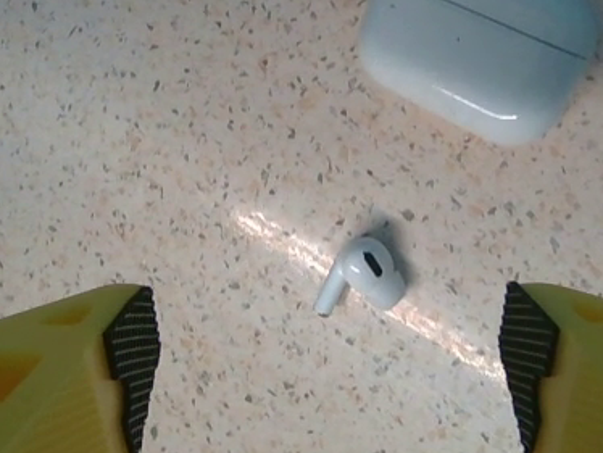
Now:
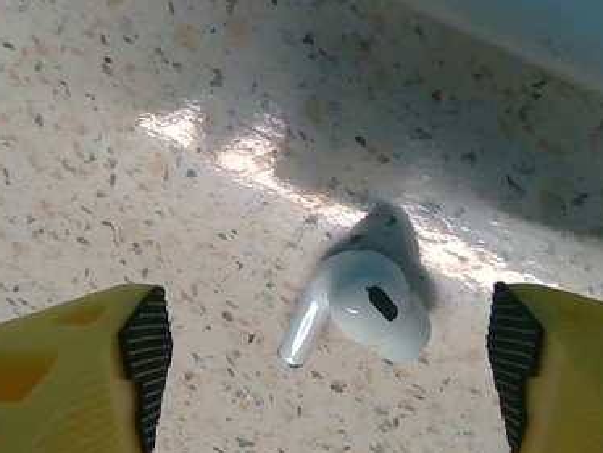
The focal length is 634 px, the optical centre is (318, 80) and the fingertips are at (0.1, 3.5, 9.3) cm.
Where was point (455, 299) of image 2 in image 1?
[422, 276]
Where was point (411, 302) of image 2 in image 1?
[393, 272]
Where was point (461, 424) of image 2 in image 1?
[427, 369]
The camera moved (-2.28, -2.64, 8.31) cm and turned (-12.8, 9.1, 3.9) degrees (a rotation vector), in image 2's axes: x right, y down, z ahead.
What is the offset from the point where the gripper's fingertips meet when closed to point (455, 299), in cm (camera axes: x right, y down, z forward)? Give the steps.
Match in image 1: (422, 276)
Lens distortion: small
Without the rotation = (422, 276) rotated by (12.8, -9.1, -3.9) degrees = (326, 123)
Shift in y = 123 - 299 = -176 px
Pixels from centre = 123 - 80 = 43 px
Depth = (focal length * move down - pixels from centre * move ahead) / shift = (634 * (-2.64) - 43 * 8.31) / (-176) = (-1673.76 - 357.33) / (-176) = -2031.09 / (-176) = 11.5 cm
Right of the camera = (x - centre x) * depth / focal length = (455 - 318) * 11.5 / 634 = 2.5 cm
Down from the camera = (y - centre y) * depth / focal length = (299 - 80) * 11.5 / 634 = 4.0 cm
From the fingertips = (right, down, depth) - fingertips = (2.5, 4.0, 11.5) - (0.1, 3.5, 9.3) = (2.4, 0.5, 2.2) cm
Would the fingertips close on that exact spot? no
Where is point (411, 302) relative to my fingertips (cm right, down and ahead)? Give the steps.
Match in image 1: (393, 272)
Lens distortion: small
Without the rotation = (393, 272) rotated by (12.8, -9.1, -3.9) degrees = (298, 122)
Shift in y = 122 - 302 = -180 px
Pixels from centre = 122 - 80 = 42 px
Depth = (focal length * move down - pixels from centre * move ahead) / shift = (634 * (-2.64) - 42 * 8.31) / (-180) = (-1673.76 - 349.02) / (-180) = -2022.78 / (-180) = 11.2 cm
Right of the camera = (x - centre x) * depth / focal length = (411 - 318) * 11.2 / 634 = 1.6 cm
Down from the camera = (y - centre y) * depth / focal length = (302 - 80) * 11.2 / 634 = 3.9 cm
From the fingertips = (right, down, depth) - fingertips = (1.6, 3.9, 11.2) - (0.1, 3.5, 9.3) = (1.5, 0.4, 1.9) cm
Would the fingertips close on that exact spot? maybe
